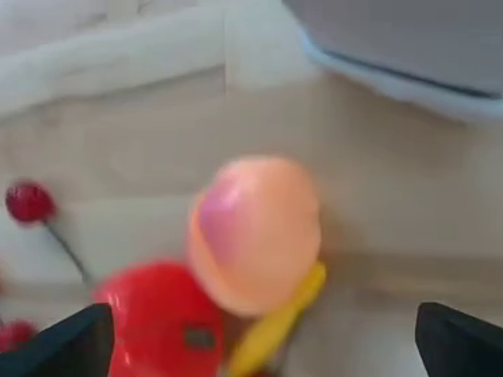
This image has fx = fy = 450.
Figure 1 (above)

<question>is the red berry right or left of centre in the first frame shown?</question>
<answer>left</answer>
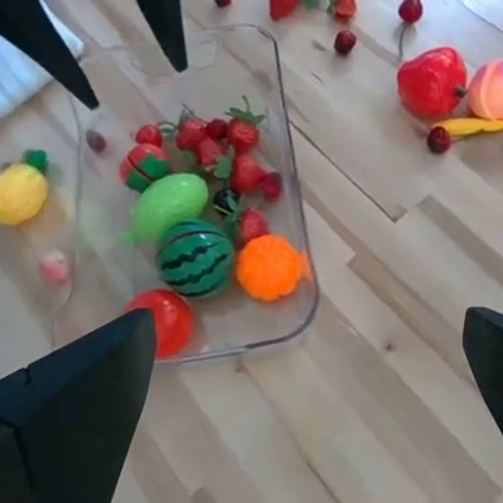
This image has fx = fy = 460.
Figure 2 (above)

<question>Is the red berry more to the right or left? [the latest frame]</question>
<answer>right</answer>
